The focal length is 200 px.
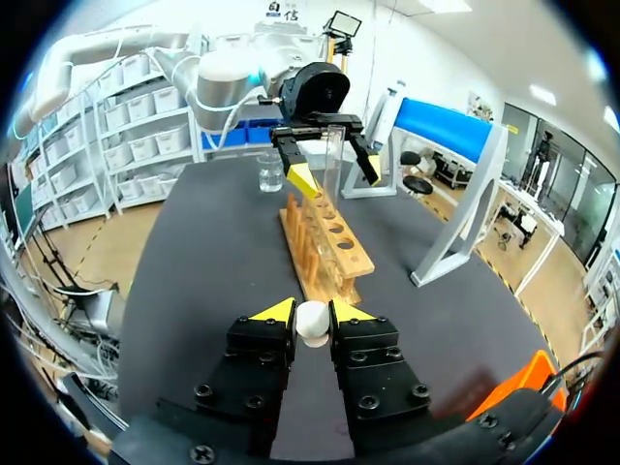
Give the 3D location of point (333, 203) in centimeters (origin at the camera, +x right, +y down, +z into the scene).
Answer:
(2.6, -3.0, 27.4)

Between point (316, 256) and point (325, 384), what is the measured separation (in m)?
0.15

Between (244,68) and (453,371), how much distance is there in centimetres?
55.9

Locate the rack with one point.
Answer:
(329, 247)

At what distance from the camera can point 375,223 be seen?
16.88 inches

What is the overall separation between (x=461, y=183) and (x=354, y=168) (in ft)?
10.83

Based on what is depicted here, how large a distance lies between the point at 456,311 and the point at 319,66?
399 millimetres

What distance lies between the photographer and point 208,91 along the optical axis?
10.26 inches

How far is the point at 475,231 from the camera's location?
0.952 ft

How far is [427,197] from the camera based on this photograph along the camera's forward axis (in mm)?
2375

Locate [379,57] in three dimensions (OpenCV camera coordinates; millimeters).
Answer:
(858, -2225, 1911)

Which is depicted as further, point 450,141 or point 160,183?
point 160,183

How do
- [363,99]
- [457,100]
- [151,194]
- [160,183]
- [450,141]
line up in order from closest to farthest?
[450,141], [160,183], [151,194], [363,99], [457,100]

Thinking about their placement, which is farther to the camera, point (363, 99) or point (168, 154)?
point (363, 99)

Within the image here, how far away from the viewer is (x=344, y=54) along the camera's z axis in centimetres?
148.4

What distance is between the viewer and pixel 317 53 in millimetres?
1365

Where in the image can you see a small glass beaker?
(269, 173)

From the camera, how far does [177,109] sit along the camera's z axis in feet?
4.23

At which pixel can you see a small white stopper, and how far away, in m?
(312, 323), 0.091 m

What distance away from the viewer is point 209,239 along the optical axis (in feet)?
1.15
